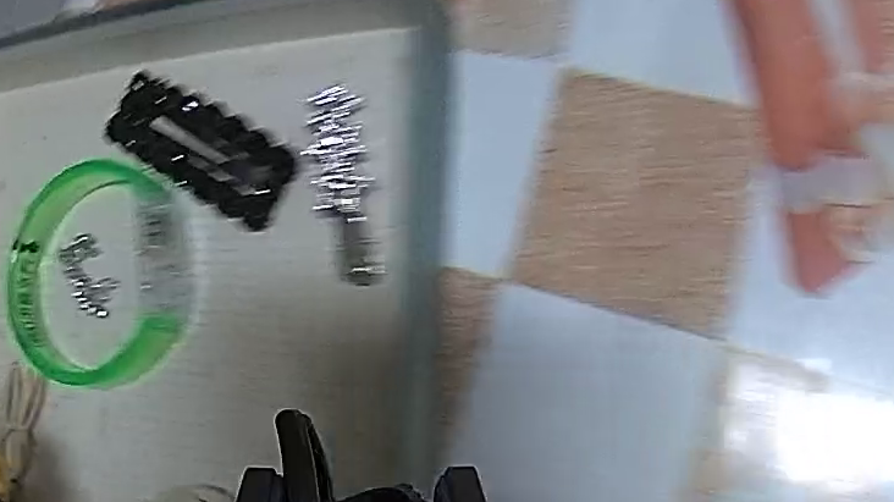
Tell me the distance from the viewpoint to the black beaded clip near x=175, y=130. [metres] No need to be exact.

Close to 0.24 m.

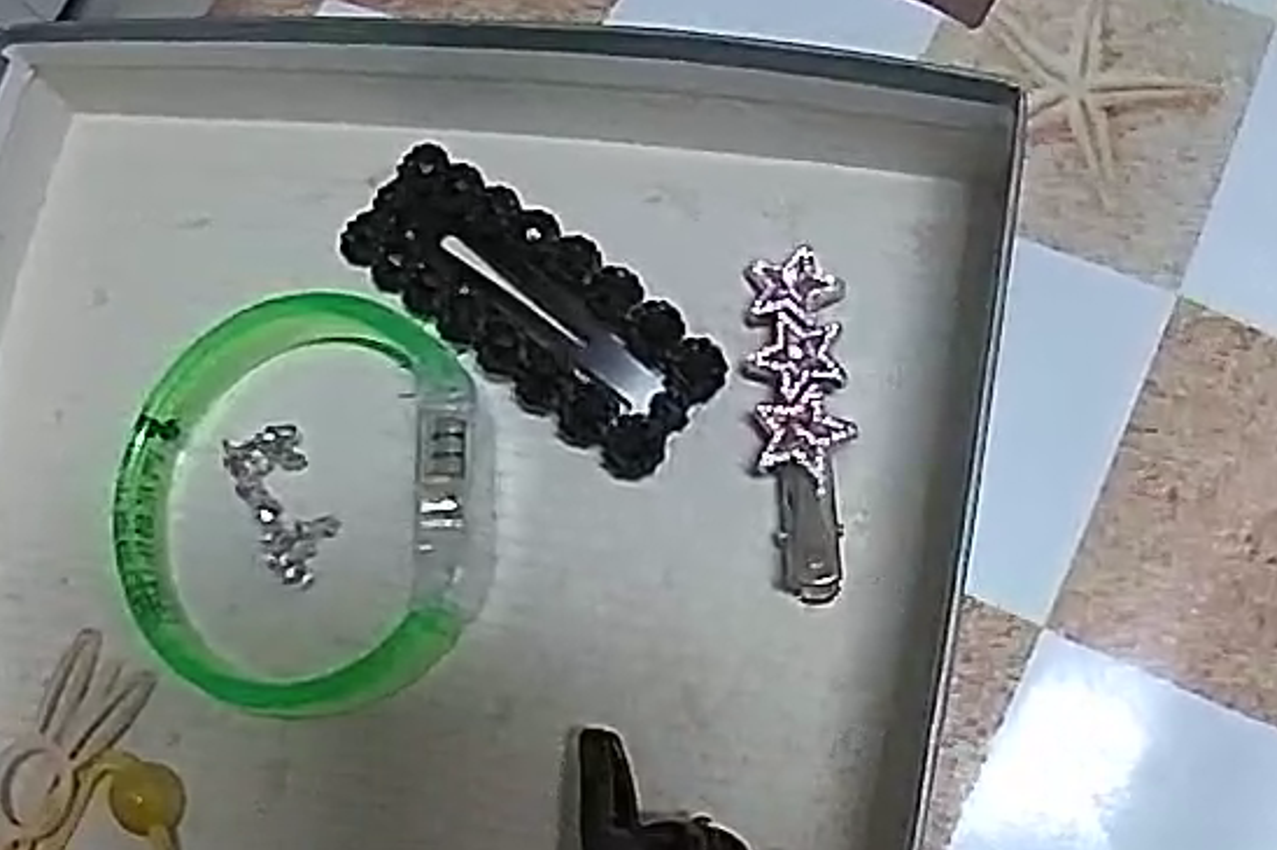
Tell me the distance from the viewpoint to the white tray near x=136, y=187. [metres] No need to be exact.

Close to 0.27 m.

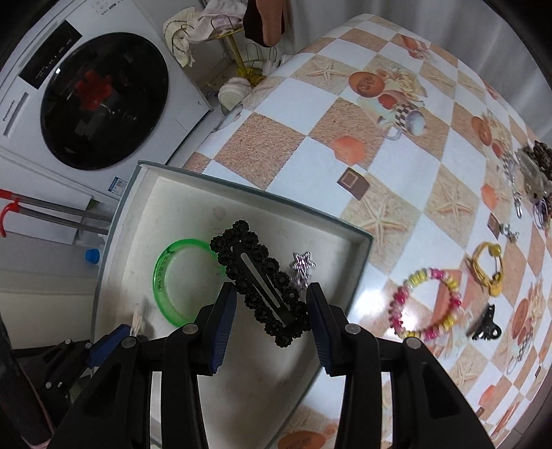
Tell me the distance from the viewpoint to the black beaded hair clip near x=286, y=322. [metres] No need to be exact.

Close to 0.12 m.

